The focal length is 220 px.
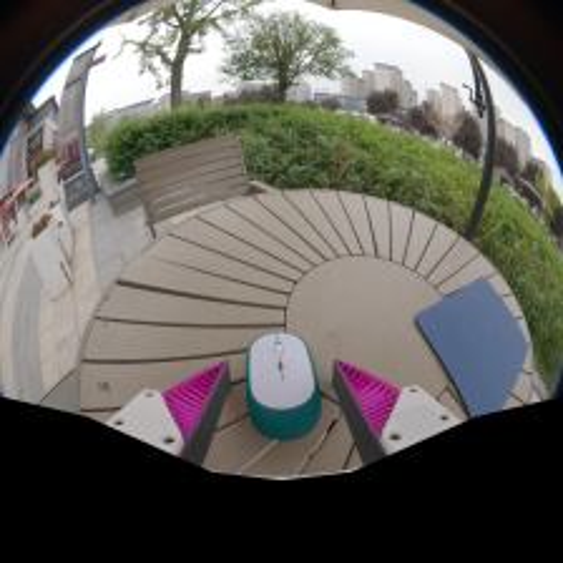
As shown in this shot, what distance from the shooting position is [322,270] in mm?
301

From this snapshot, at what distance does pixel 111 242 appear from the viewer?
1.663 meters

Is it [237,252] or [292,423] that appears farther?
[237,252]

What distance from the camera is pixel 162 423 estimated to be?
0.069m

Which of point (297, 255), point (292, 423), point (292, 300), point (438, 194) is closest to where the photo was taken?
point (292, 423)

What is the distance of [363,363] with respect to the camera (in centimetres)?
20.0

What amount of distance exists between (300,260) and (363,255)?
102 millimetres

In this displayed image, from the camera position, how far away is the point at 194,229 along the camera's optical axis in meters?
0.377

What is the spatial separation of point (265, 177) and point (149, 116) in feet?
6.553

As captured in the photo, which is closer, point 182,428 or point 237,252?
point 182,428

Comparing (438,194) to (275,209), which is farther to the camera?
(438,194)

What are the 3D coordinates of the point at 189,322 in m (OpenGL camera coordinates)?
(-0.105, -0.048, -0.232)

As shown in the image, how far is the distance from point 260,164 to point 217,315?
2149 mm

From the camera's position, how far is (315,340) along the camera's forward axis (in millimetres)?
221

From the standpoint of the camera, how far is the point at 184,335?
0.220 metres

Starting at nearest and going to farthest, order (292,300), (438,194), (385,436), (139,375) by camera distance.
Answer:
(385,436) → (139,375) → (292,300) → (438,194)

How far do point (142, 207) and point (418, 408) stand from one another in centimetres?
290.2

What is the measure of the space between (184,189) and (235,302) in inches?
27.90

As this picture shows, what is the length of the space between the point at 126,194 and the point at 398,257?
2805 mm

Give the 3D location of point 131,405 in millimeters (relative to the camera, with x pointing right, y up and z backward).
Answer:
(-74, -62, -75)

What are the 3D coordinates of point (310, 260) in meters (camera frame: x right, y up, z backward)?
(0.041, 0.030, -0.317)

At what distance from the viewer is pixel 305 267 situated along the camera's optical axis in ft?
0.995

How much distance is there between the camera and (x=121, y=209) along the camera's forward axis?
2026mm
